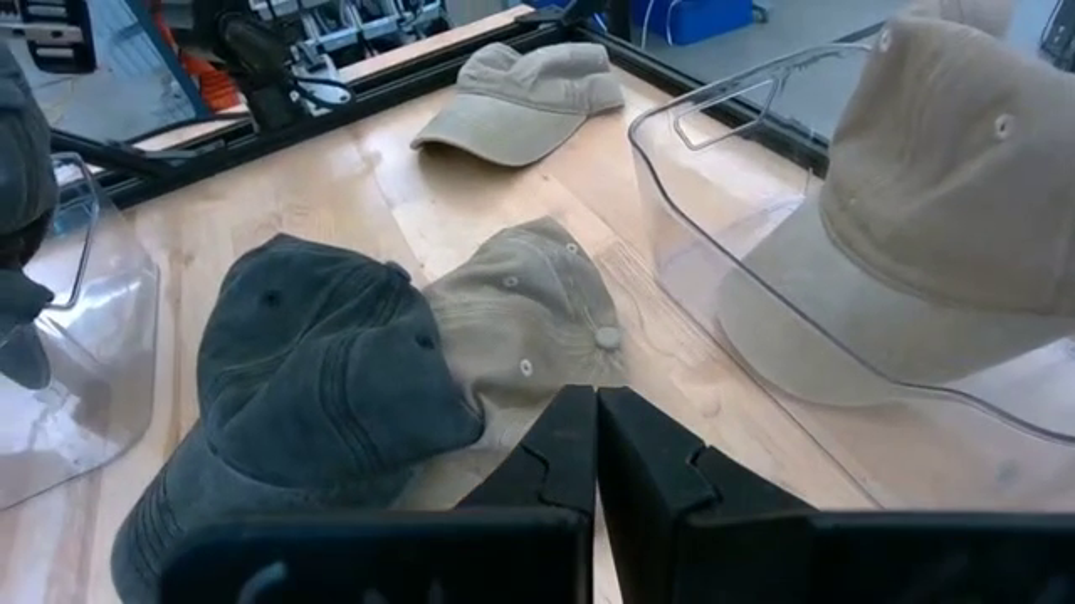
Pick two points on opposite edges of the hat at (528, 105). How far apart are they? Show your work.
Actual size ≈ 17.1 cm
Opposite edges: (449, 105), (622, 105)
Size in pixels = 622 − 449 = 173 px
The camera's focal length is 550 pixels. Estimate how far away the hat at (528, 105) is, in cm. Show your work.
Distance from the camera = focal length × actual size ÷ size in pixels = 550 × 17.1 ÷ 173 = 54.4 cm
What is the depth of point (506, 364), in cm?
27.6
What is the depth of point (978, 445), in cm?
26.3
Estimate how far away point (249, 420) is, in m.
0.243
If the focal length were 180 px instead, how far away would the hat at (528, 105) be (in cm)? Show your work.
Distance from the camera = focal length × actual size ÷ size in pixels = 180 × 17.1 ÷ 173 = 17.8 cm
